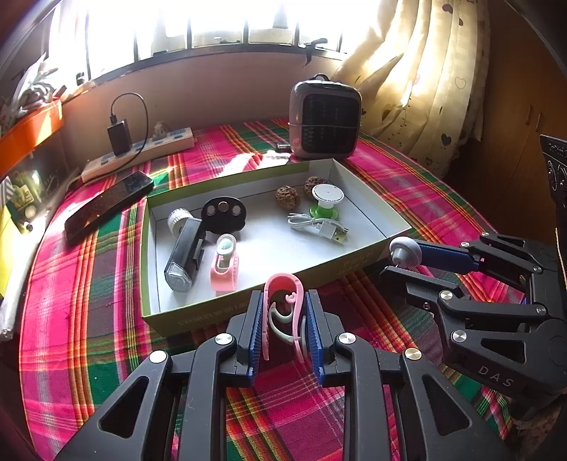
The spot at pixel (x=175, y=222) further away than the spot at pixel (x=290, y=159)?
No

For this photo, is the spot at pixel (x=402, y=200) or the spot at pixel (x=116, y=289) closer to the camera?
The spot at pixel (x=116, y=289)

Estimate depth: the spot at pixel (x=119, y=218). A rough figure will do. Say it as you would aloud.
Nine inches

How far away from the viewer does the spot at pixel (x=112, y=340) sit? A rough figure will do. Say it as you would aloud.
Five inches

